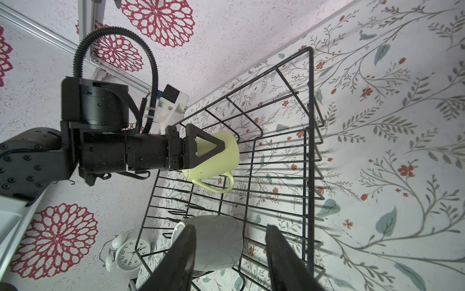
In the left-right direction, the yellow-green mug is displaced from the claw by 1.5 centimeters to the left.
The separation between the fingertips and the dish rack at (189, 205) measures 41.4 centimeters.
Along the gripper's pointing direction, the yellow-green mug lies ahead of the fingertips by 18.7 centimeters.
